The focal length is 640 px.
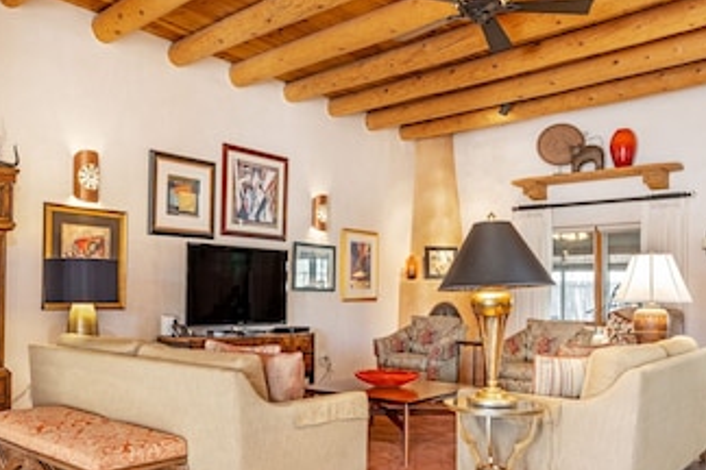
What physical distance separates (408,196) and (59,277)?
5432 millimetres

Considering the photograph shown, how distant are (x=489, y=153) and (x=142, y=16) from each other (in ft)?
17.4

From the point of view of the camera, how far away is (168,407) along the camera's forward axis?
2863 mm

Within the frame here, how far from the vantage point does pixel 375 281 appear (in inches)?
332

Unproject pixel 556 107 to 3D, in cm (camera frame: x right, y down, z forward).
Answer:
(233, -144, 777)

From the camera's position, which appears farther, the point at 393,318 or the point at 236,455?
the point at 393,318

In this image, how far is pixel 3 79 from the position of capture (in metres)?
5.01

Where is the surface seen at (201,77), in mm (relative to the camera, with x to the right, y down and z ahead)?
(-1515, -1540, 6489)

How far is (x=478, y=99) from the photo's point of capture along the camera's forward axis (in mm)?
7343

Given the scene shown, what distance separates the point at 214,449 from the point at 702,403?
2.99 m

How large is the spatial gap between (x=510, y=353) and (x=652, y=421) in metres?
3.61

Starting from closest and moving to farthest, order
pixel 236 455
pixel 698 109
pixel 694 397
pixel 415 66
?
pixel 236 455 < pixel 694 397 < pixel 415 66 < pixel 698 109

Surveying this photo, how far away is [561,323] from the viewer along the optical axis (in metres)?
6.69

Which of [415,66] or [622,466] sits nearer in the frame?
[622,466]

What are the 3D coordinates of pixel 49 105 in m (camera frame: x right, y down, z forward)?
(-2.50, -1.04, 5.27)

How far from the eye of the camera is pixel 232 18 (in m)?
5.55

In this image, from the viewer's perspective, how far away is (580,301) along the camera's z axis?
846cm

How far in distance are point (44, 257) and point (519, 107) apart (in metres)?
5.51

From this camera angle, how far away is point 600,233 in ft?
27.3

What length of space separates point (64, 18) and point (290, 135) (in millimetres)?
2731

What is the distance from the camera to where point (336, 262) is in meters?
7.89

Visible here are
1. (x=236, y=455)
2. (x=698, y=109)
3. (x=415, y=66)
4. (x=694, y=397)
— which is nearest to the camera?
(x=236, y=455)
